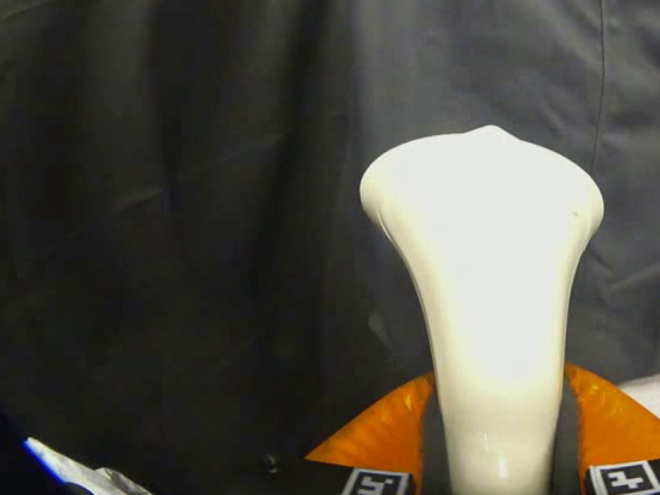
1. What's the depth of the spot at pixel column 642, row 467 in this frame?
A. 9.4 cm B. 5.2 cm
B. 5.2 cm
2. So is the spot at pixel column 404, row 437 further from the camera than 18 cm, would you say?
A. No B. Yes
A. No
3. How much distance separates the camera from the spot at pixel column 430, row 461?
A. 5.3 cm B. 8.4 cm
B. 8.4 cm
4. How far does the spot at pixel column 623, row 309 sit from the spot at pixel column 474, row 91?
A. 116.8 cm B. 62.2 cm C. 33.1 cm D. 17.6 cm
D. 17.6 cm
